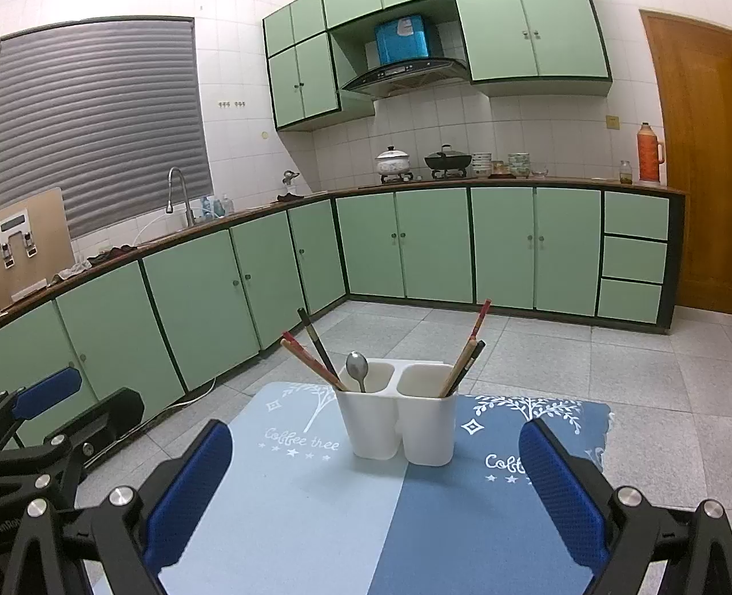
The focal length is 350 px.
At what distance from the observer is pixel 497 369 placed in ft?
4.827

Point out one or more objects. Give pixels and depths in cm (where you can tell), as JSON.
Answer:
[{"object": "mat", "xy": [273, 524], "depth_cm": 35.6}, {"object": "spoon", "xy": [357, 368], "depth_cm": 46.1}, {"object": "black chopstick", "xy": [318, 347]}]

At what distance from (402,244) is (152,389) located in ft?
5.372

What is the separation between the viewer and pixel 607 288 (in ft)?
5.078

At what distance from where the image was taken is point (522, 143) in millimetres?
1998

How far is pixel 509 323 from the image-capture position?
1856 mm

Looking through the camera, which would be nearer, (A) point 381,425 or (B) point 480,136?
(A) point 381,425

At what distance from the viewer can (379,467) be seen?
0.433 m

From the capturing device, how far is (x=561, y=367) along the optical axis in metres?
1.387

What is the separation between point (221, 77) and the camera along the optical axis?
2.008 metres

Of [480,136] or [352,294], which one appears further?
[352,294]

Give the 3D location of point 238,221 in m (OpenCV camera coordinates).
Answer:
(-0.656, -0.400, 1.698)

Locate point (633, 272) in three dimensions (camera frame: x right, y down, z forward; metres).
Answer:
(1.381, -0.161, 1.432)

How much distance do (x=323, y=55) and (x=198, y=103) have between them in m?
0.917

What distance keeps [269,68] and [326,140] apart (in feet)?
2.723

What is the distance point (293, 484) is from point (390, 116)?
102.87 inches

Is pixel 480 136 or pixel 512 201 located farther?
pixel 480 136

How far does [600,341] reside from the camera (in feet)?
4.972
